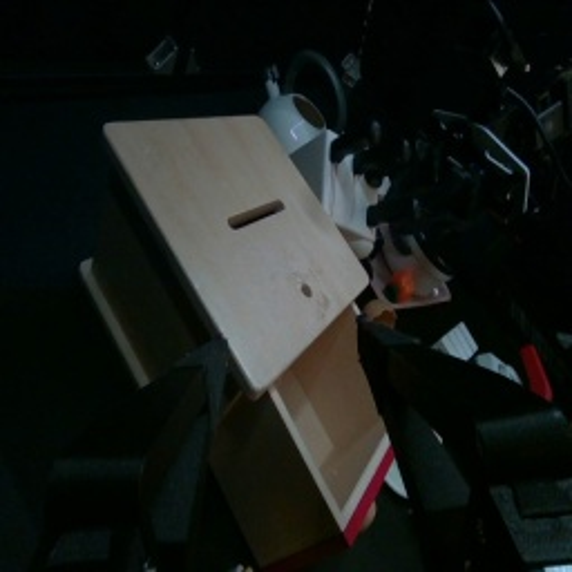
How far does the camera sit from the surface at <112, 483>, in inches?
2.7 in

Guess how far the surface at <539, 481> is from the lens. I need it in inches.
2.8 in

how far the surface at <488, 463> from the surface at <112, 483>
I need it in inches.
3.0 in

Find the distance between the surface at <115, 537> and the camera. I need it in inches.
2.7 in

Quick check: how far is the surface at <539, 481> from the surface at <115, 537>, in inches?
3.4 in

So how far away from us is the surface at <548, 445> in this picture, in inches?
2.9 in

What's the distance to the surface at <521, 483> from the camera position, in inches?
2.8 in

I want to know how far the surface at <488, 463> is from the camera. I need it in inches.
2.8 in

